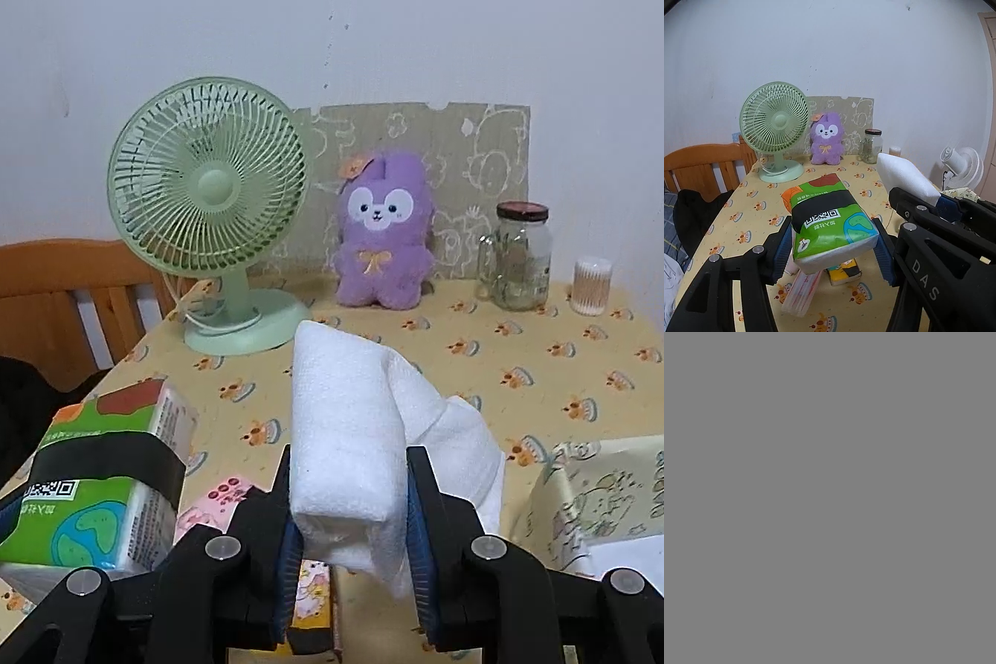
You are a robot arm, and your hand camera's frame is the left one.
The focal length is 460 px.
I'm about to grab the purple plush seen at (383,243). How wide is it?
Around 4.9 inches across.
I'd like to know which is nearer the camera: the folded white towel seen at (357,428) or the green fan seen at (216,213).
The folded white towel is closest.
Who is nearer to the camera, the yellow tablecloth seen at (543,369) or the purple plush seen at (383,243)?
Looks like the yellow tablecloth.
